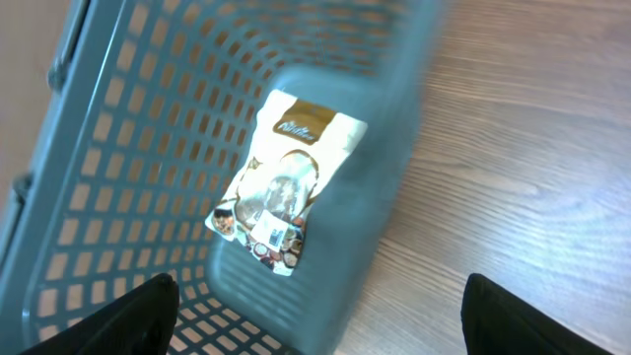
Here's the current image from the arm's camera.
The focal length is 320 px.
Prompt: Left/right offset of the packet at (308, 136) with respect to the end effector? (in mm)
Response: 12 millimeters to the left

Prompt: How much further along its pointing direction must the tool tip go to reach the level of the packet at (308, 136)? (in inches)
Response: 13.3 inches

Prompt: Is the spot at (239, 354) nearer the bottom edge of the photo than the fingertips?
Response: yes

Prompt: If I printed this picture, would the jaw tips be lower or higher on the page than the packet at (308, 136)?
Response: lower

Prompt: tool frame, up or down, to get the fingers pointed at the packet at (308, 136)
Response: down

